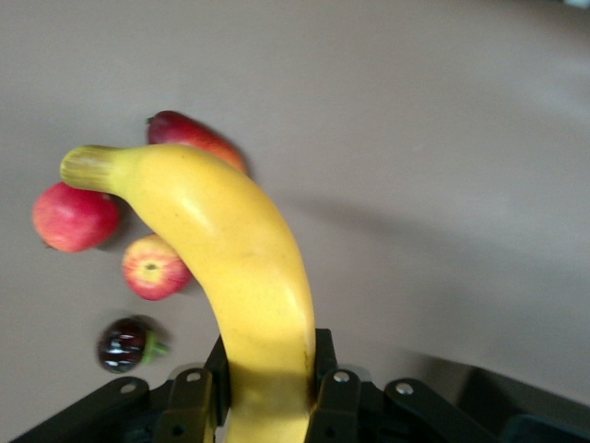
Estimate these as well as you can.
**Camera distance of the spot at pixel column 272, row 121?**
Somewhere near 16.0 inches.

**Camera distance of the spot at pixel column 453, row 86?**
Somewhere near 15.5 inches.

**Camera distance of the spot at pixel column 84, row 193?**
Somewhere near 14.6 inches.

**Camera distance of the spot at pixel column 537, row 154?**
Somewhere near 15.7 inches.

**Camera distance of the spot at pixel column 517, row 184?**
Somewhere near 15.9 inches.

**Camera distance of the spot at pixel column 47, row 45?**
Somewhere near 16.0 inches.

